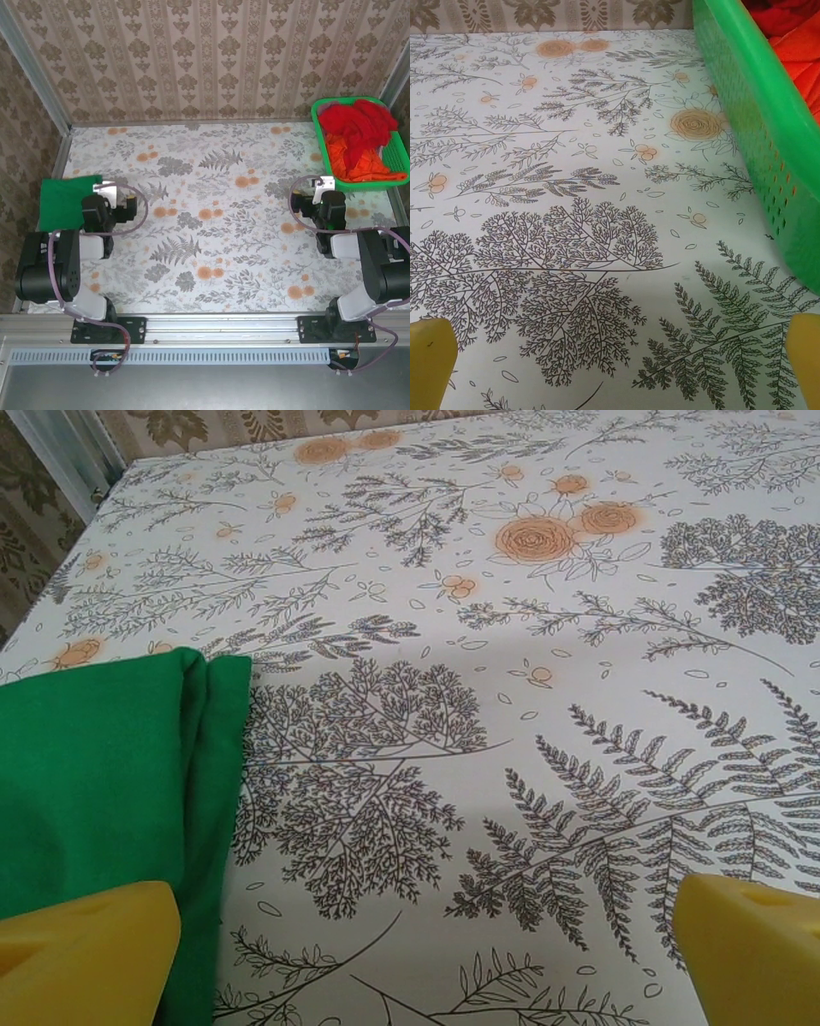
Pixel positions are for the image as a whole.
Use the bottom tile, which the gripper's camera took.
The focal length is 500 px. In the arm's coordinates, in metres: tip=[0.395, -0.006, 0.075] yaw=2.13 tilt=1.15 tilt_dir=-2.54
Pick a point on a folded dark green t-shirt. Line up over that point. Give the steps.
Folded dark green t-shirt: at (96, 782)
Where the gripper would land: (445, 977)
Offset right in the picture ≈ -0.106 m
Offset up in the picture ≈ 0.052 m
Picture right, in the arm's axes = (cos(yaw), sin(yaw)) = (cos(2.13), sin(2.13)) = (-0.531, 0.848)
Picture up, in the arm's axes = (-sin(yaw), cos(yaw)) = (-0.848, -0.531)
Move = offset right * picture right + offset up * picture up = -0.106 * (-0.531, 0.848) + 0.052 * (-0.848, -0.531) = (0.012, -0.117) m
New position = tip + move = (0.395, -0.006) + (0.012, -0.117) = (0.407, -0.123) m
Length of the move = sqrt(0.012^2 + (-0.117)^2) = 0.118 m
Lined up to begin with (within 0.02 m)? 0.118 >= 0.02, so no
